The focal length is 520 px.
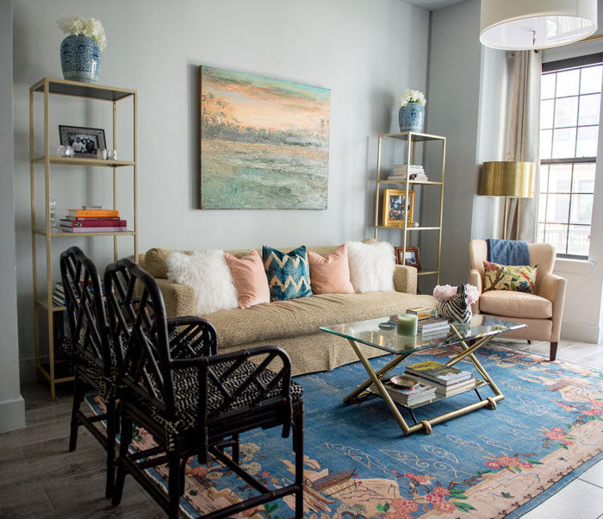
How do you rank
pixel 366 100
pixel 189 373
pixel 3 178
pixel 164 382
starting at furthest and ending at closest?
pixel 366 100 → pixel 3 178 → pixel 189 373 → pixel 164 382

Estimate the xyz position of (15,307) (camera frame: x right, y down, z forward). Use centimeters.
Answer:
(-149, 25, 273)

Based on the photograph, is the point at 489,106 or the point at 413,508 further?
the point at 489,106

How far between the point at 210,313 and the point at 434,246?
310 centimetres

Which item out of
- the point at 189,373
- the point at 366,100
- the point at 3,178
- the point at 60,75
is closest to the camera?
the point at 189,373

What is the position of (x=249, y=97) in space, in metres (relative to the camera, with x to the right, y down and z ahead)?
(-0.42, -1.31, 4.27)

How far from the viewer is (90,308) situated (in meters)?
2.22

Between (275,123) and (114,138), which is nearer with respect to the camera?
(114,138)

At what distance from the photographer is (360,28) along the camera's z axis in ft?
16.4

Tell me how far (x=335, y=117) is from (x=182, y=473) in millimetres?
3666

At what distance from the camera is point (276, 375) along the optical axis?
1.93 meters

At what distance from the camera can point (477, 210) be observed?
5.40 metres

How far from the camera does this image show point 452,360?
326 centimetres

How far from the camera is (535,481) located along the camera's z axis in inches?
91.7

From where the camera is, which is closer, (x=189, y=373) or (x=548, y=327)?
(x=189, y=373)

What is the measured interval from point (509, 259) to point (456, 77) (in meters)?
2.00

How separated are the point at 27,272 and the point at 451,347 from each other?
3348 mm

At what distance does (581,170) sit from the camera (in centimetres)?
515

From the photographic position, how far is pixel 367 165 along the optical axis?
206 inches

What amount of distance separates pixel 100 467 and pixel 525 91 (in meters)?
5.02

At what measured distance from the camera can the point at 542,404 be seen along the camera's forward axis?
322 cm

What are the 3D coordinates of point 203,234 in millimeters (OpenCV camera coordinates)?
(-780, -203, 4180)

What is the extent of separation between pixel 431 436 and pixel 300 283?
1685 millimetres
